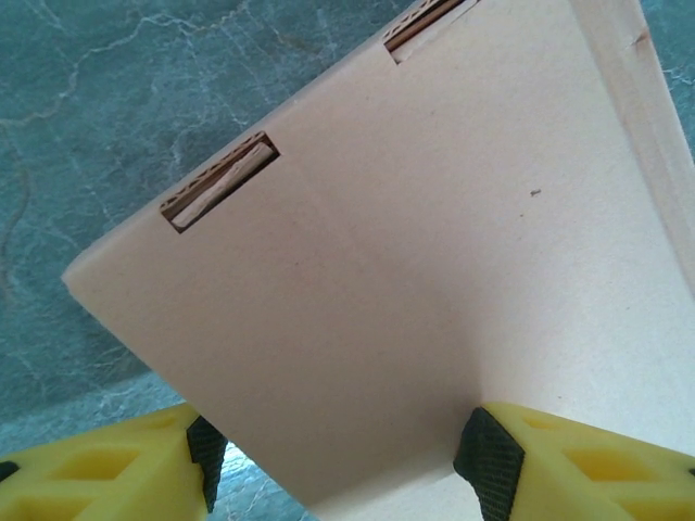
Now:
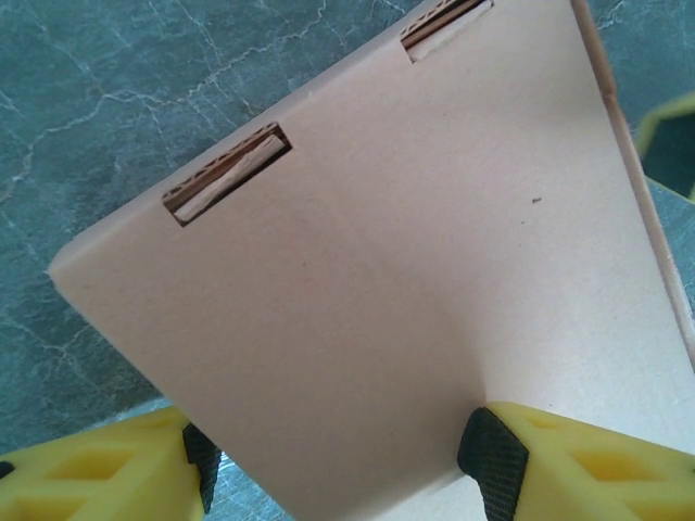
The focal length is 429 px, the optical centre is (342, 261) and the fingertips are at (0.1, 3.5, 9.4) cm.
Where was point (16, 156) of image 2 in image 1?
[63, 73]
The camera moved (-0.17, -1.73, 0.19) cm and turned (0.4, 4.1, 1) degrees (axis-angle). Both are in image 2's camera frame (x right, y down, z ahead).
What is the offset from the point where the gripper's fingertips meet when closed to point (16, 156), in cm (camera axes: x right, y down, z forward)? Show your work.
In image 1: (63, 73)
Lens distortion: small
Corrected for the turn = (63, 73) rotated by (-0.4, -4.1, -1) degrees = (15, 72)
Disparity in y = 72 - 156 = -84 px
Pixels from centre = 72 - 261 = -189 px
Depth = (focal length * move down - pixels from centre * move ahead) / disparity = (429 * (-1.73) - (-189) * 0.19) / (-84) = (-742.17 - (-35.91)) / (-84) = -706.26 / (-84) = 8.4 cm
Right of the camera = (x - centre x) * depth / focal length = (16 - 342) * 8.4 / 429 = -6.4 cm
Down from the camera = (y - centre y) * depth / focal length = (156 - 261) * 8.4 / 429 = -2.1 cm
From the fingertips = (right, down, depth) - fingertips = (-6.4, -2.1, 8.4) - (0.1, 3.5, 9.4) = (-6.5, -5.6, -1.0) cm
Between the fingers? no
